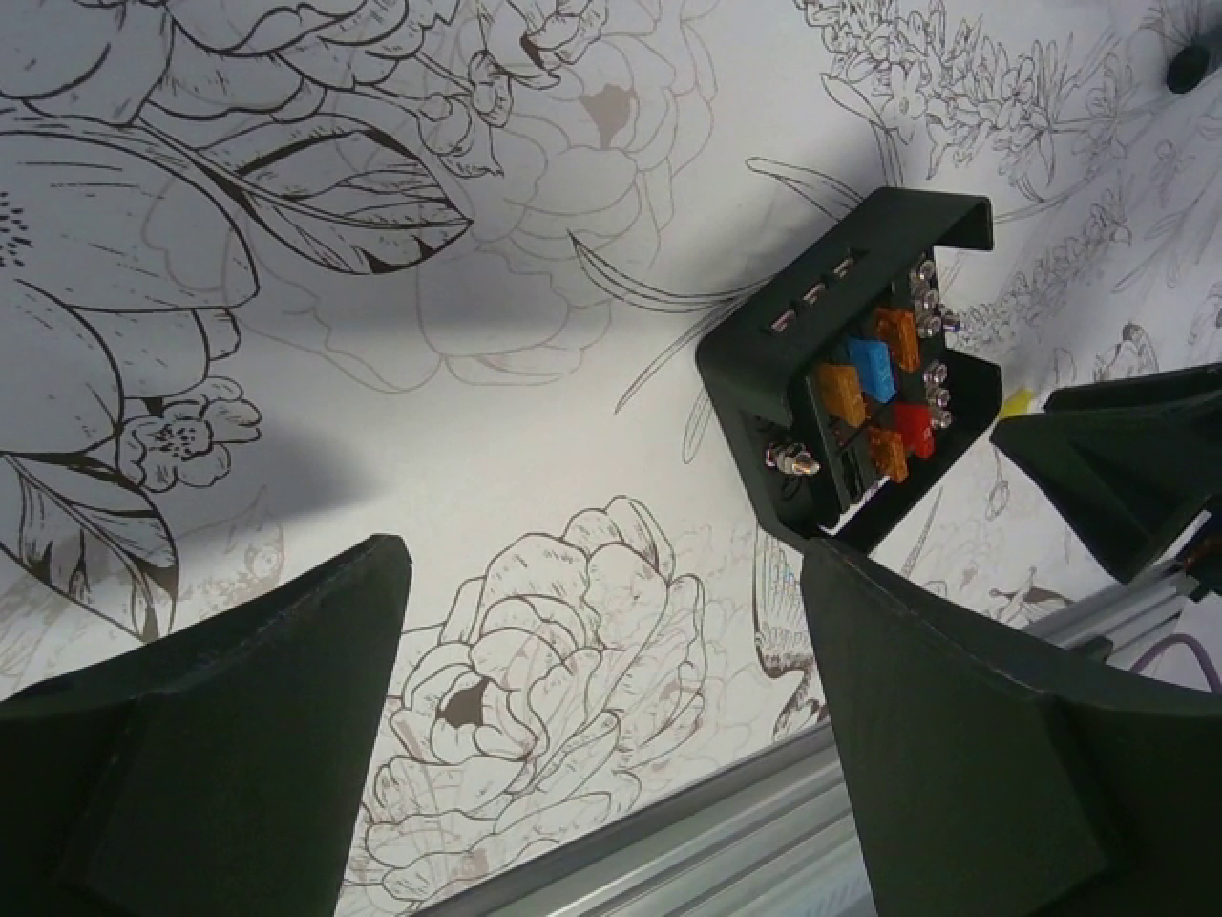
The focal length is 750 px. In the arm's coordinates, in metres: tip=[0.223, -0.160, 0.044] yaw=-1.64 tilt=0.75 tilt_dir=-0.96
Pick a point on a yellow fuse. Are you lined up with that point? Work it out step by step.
Yellow fuse: at (837, 381)
Going straight down, the gripper lands at: (485, 476)
Offset right in the picture ≈ 0.088 m
Offset up in the picture ≈ 0.016 m
Picture right, in the arm's axes = (cos(yaw), sin(yaw)) = (cos(-1.64), sin(-1.64)) = (-0.069, -0.998)
Picture up, in the arm's axes = (-sin(yaw), cos(yaw)) = (0.998, -0.069)
Move = offset right · picture right + offset up · picture up = 0.088 · (-0.069, -0.998) + 0.016 · (0.998, -0.069) = (0.010, -0.089) m
Target = tip + move = (0.223, -0.160) + (0.010, -0.089) = (0.233, -0.249) m
Distance to move = √(0.010² + (-0.089)²) = 0.090 m
Lined up (within 0.02 m)? 0.090 ≥ 0.02, so no
